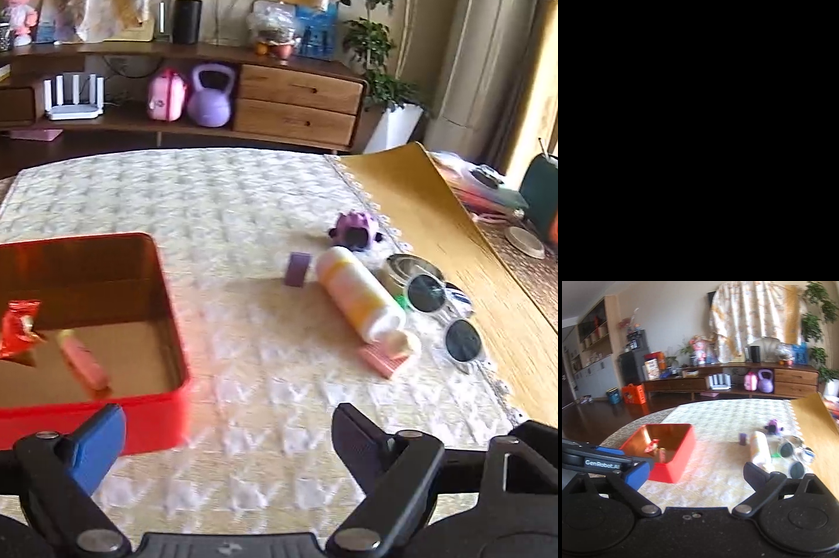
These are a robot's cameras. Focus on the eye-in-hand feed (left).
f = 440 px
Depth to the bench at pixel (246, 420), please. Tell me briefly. About 12.6 in.
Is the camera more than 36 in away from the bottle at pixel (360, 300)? no
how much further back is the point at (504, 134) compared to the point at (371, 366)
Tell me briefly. The point at (504, 134) sits 50.4 in further back.
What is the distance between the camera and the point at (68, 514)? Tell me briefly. Somewhere near 2.3 in.
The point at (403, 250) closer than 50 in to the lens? yes
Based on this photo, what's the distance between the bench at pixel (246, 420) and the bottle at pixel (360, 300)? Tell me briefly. 6.1 in
